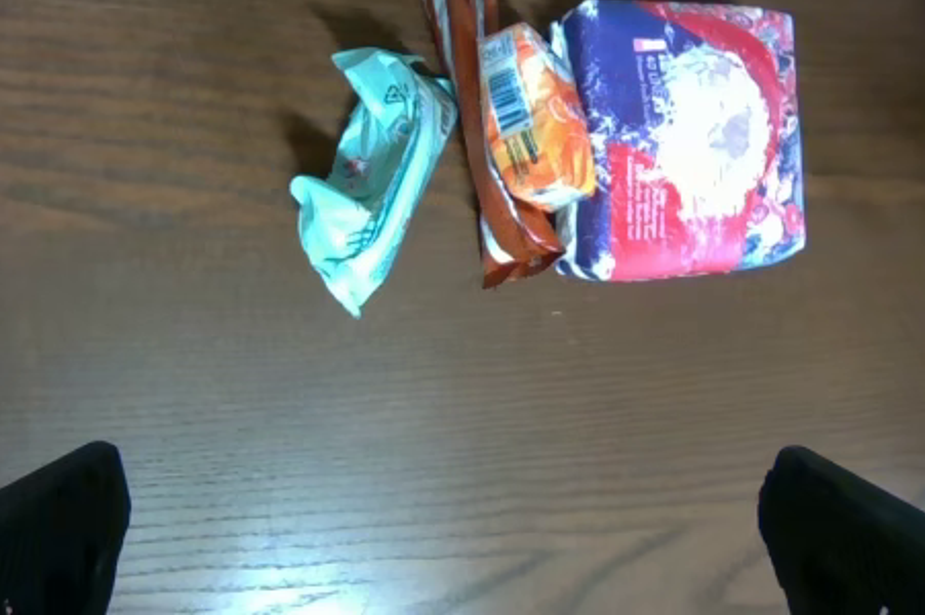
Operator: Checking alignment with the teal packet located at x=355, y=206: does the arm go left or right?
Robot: left
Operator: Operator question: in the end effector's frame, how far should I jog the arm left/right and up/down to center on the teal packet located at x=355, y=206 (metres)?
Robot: left 0.035, then down 0.035
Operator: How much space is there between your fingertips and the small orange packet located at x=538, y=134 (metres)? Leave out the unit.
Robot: 0.204
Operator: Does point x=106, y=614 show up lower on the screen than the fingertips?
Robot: yes
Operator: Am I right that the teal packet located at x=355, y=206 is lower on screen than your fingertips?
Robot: no
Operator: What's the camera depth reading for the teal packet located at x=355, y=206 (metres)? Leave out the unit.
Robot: 0.278
